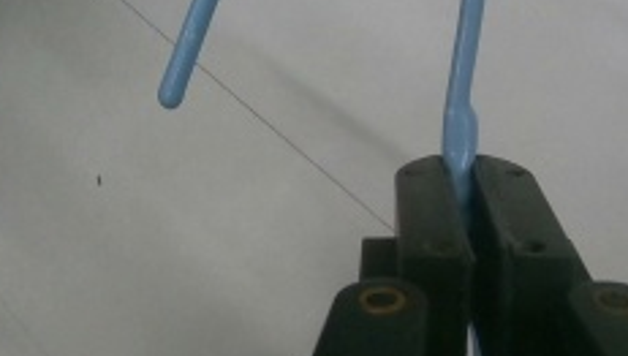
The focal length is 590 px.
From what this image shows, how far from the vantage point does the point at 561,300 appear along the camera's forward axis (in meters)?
0.070

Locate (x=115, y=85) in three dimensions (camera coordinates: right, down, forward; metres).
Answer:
(-0.064, -0.030, 0.206)

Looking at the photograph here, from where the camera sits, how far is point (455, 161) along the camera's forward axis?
93 millimetres

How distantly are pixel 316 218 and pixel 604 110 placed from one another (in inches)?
3.55

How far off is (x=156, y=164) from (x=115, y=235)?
2.4 centimetres

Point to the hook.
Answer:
(466, 4)

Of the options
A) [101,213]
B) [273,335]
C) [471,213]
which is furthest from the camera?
[101,213]

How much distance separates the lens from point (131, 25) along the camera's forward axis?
21.2 centimetres

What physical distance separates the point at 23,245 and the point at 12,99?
0.052 m

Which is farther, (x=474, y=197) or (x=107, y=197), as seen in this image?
(x=107, y=197)

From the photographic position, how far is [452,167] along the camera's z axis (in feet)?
0.305

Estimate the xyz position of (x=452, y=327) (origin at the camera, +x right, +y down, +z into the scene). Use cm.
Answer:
(1.8, 1.9, 7.3)

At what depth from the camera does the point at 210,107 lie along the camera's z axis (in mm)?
194

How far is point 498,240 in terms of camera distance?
0.076 m

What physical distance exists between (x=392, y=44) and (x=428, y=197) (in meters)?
0.110

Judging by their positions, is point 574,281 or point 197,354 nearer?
point 574,281

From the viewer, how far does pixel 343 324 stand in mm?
65

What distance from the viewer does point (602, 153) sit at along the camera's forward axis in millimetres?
158
